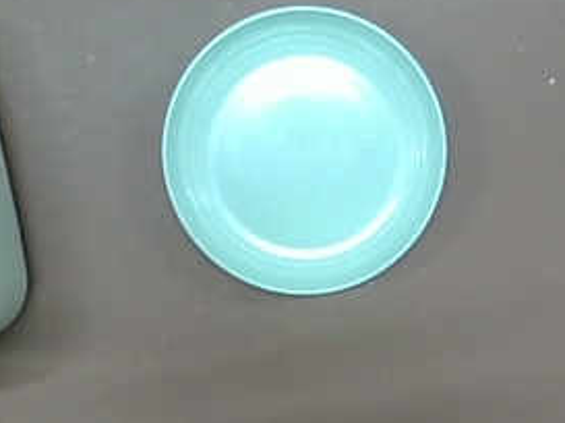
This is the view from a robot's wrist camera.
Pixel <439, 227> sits sixty centimetres from the camera.
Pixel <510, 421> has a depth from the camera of sixty-one centimetres.
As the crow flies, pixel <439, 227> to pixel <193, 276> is nineteen centimetres.
